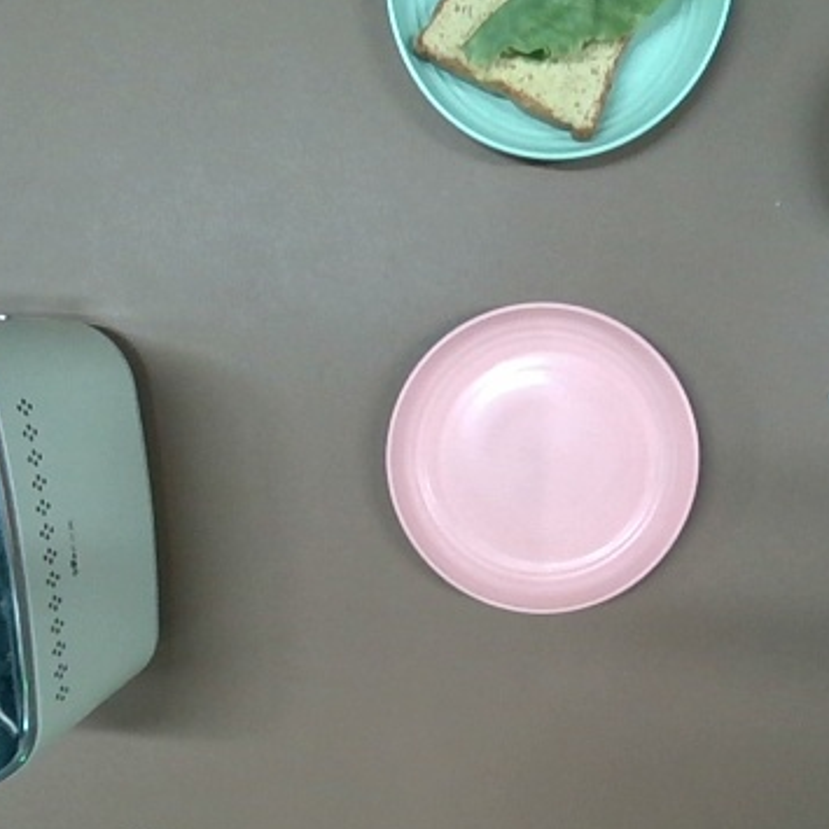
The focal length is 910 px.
Which side edge of the image is the pink plate seen at 542,428 not close to, right or left? Return JSON.
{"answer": "left"}
Of the two upright gridlines in a rule-of-thirds overlay, which one, right or left, is more distant from the pink plate seen at 542,428? Return JSON.
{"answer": "left"}
